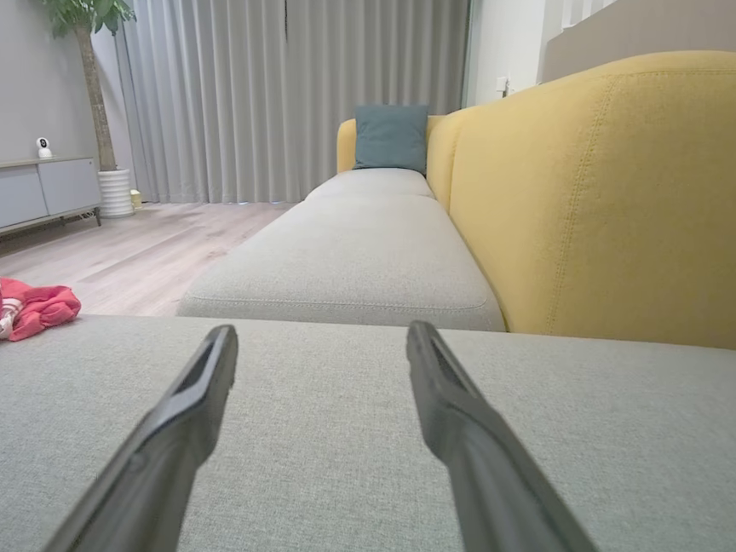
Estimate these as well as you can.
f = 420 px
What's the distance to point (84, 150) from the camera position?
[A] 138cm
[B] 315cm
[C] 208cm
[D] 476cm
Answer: [B]
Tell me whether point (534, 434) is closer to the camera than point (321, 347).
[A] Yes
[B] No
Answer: [A]
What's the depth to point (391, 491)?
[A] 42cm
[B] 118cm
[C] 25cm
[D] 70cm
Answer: [C]
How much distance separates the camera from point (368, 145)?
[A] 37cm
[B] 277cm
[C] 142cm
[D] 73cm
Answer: [B]
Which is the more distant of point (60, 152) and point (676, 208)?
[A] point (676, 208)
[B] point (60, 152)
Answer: [B]
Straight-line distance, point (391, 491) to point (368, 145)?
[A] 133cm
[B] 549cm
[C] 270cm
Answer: [C]
